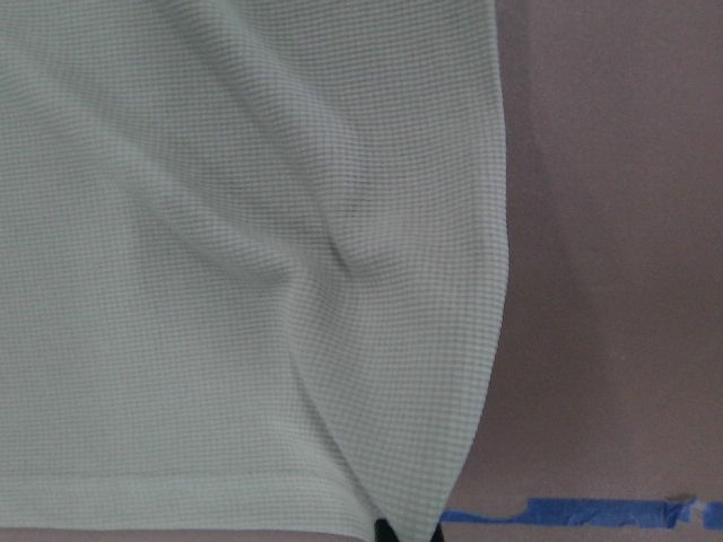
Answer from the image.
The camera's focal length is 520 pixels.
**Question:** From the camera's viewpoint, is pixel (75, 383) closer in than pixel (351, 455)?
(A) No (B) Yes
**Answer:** (A) No

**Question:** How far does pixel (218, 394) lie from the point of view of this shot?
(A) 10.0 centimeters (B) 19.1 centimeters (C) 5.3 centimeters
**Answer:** (B) 19.1 centimeters

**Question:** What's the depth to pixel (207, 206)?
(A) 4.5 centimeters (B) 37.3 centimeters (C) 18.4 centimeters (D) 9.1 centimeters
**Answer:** (C) 18.4 centimeters

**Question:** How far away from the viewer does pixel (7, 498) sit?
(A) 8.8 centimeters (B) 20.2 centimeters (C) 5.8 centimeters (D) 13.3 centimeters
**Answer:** (B) 20.2 centimeters

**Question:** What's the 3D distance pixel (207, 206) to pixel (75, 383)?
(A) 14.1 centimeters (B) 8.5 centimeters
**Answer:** (B) 8.5 centimeters

